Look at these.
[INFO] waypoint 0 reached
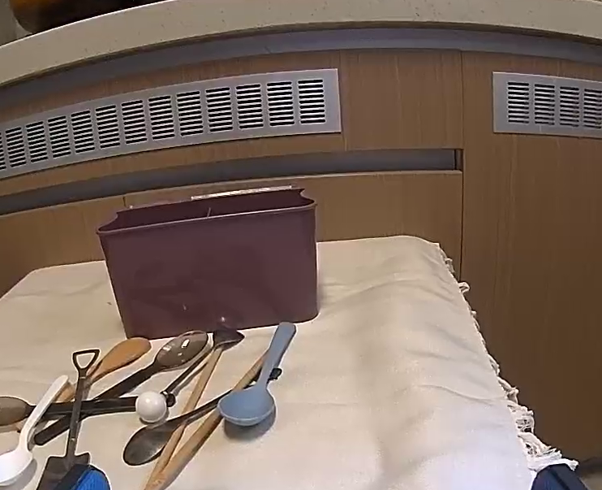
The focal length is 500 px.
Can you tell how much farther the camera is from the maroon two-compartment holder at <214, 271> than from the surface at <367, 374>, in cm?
The gap is 7.2 cm.
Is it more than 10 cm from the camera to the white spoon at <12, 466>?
Yes
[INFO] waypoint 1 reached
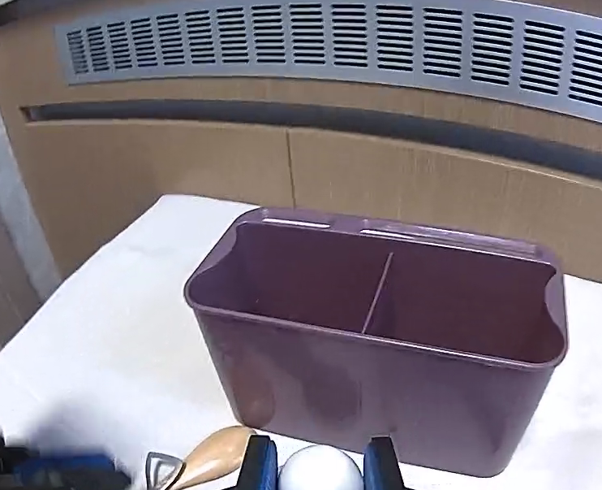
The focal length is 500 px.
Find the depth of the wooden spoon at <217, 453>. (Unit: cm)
28.1 cm, roughly.
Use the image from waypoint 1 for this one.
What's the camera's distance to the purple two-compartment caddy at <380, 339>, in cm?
Maybe 21.3 cm.
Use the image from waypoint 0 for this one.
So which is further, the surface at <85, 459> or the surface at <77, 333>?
I'd go with the surface at <77, 333>.
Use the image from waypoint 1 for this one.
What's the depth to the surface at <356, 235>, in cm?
Looks like 28.2 cm.
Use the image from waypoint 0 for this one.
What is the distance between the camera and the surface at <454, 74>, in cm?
Depth: 57.6 cm.
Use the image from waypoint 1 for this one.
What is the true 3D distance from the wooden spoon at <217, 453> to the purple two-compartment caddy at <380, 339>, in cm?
~13.8 cm
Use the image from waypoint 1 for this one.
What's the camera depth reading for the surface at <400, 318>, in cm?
29.7 cm, roughly.
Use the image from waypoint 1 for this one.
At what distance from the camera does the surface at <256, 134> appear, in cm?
48.0 cm or so.
